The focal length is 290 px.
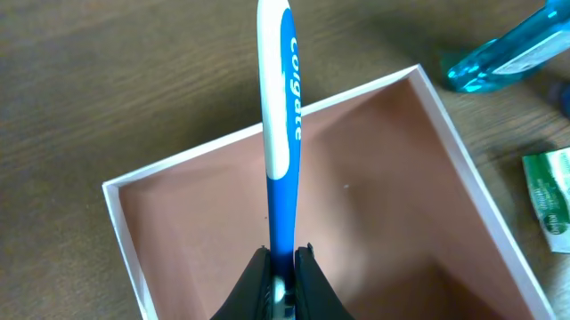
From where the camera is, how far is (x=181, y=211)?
238 millimetres

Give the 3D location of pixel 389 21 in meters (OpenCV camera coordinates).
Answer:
(0.104, -0.140, 0.288)

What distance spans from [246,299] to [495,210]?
0.17 m

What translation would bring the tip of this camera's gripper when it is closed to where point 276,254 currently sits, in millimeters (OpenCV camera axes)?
(-2, -6, -10)

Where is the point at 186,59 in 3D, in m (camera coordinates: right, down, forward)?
(-0.091, -0.094, 0.266)

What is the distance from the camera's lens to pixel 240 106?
260mm

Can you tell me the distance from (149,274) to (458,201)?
18.9 centimetres

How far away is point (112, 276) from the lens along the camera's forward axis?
224mm

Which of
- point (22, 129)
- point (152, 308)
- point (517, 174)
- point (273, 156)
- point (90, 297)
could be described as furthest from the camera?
point (517, 174)

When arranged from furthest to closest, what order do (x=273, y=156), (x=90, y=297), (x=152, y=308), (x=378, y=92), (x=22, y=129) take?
(x=22, y=129)
(x=90, y=297)
(x=378, y=92)
(x=152, y=308)
(x=273, y=156)

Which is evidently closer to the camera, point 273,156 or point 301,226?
point 273,156

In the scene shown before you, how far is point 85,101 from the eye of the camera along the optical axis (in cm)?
25.1

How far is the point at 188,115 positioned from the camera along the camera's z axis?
255mm

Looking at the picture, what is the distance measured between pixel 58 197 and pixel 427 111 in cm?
28.4

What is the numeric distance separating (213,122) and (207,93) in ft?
0.09

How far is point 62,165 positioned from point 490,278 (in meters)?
0.33

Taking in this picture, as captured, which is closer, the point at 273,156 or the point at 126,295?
the point at 273,156

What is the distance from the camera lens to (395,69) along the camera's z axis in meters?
0.28

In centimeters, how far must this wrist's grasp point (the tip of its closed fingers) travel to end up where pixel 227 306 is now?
3.7

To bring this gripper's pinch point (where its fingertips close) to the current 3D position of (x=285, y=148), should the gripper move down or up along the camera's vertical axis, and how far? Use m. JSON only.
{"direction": "up", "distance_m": 0.037}

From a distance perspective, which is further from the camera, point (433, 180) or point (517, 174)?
point (517, 174)

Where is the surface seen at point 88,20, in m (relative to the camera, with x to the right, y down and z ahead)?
(-0.184, -0.132, 0.267)

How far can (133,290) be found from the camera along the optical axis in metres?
0.22

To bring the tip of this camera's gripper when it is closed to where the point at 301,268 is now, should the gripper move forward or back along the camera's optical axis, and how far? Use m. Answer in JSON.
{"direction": "back", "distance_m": 0.018}

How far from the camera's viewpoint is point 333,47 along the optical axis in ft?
0.91

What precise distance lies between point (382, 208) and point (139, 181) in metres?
0.19

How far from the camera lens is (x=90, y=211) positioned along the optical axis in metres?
0.23
